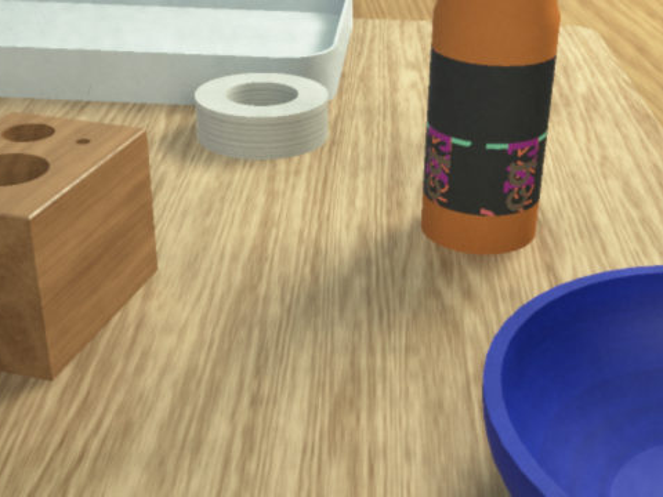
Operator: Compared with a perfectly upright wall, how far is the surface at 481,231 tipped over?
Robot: 0 deg
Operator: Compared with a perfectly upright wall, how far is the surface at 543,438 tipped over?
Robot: 49 deg
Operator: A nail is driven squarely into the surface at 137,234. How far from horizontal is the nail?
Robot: 0 deg
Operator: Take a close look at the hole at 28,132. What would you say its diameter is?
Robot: 0.016 m
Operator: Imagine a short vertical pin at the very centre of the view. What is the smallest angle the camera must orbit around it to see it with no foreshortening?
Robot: 28 deg
